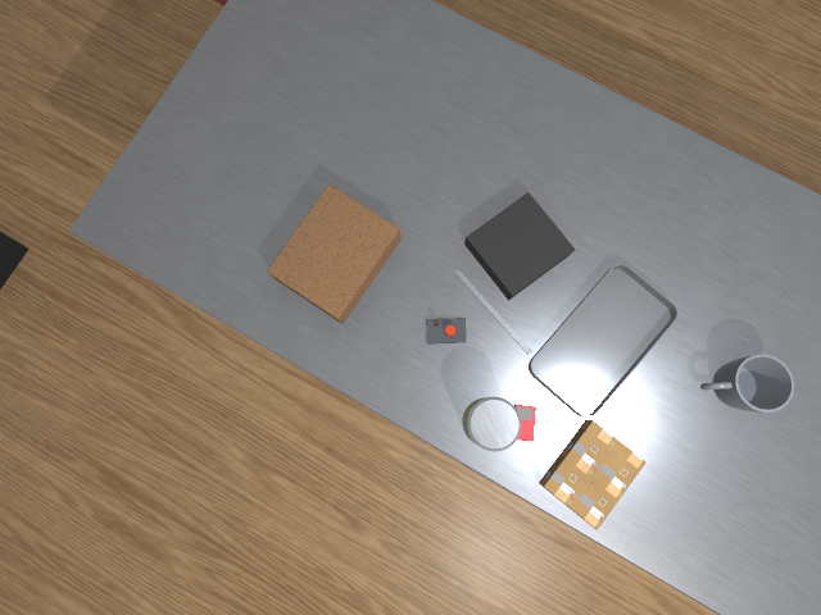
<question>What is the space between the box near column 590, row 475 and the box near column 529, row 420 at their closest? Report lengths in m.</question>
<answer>About 0.05 metres.</answer>
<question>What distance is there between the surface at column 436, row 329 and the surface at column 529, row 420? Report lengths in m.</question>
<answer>About 0.20 metres.</answer>
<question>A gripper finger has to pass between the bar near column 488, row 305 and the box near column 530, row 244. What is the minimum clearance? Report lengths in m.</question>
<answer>About 0.03 metres.</answer>
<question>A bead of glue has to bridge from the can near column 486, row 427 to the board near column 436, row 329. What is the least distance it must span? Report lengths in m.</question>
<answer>About 0.09 metres.</answer>
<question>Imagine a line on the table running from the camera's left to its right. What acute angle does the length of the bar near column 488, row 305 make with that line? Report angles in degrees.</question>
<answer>About 49°.</answer>
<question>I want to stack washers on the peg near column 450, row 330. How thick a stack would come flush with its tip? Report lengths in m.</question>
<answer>About 0.02 metres.</answer>
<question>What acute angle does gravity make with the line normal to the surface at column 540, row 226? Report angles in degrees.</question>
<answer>About 0°.</answer>
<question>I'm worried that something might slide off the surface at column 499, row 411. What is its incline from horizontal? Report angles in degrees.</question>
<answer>About 0°.</answer>
